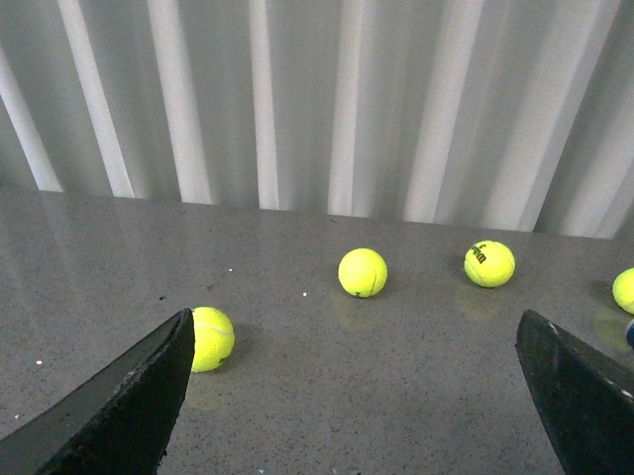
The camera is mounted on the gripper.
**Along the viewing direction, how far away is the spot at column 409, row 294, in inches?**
22.3 inches, roughly.

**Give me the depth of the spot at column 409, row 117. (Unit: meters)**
Roughly 0.678 meters.

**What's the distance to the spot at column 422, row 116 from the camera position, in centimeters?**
It's 66.9 centimeters away.

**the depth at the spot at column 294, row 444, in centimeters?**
Roughly 36.1 centimeters.

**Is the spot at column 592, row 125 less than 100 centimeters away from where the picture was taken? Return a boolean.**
true

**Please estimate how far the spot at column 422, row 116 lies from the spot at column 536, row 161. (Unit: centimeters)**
Just about 21.1 centimeters.

